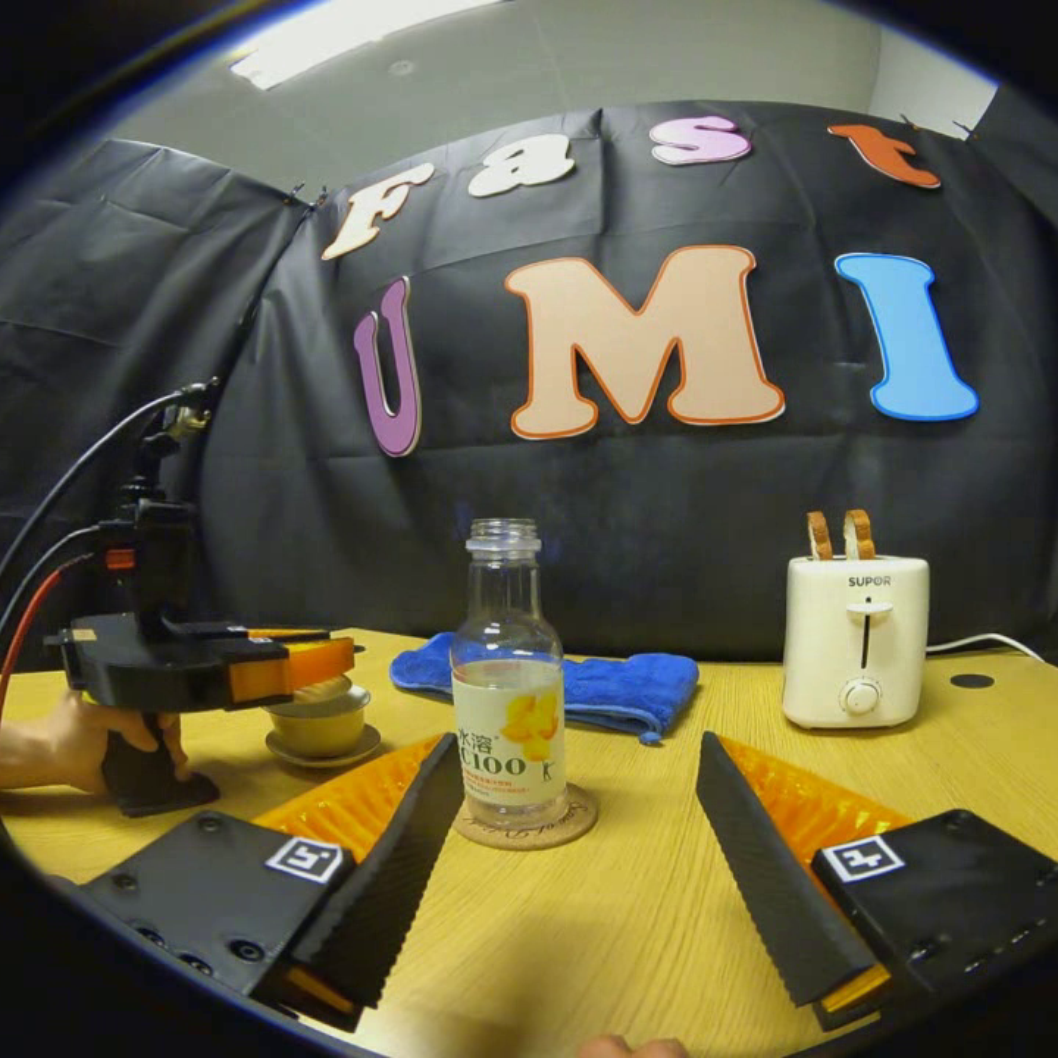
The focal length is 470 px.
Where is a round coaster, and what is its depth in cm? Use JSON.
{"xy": [559, 832], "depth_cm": 23.2}
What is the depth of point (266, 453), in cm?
82.3
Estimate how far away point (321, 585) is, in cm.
79.5
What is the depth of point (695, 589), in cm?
60.5
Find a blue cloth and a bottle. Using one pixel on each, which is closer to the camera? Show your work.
Blue cloth: at (623, 695), depth ≈ 41.2 cm
Bottle: at (506, 644), depth ≈ 23.3 cm
Depths: 23.3 < 41.2
Closer to the camera: bottle
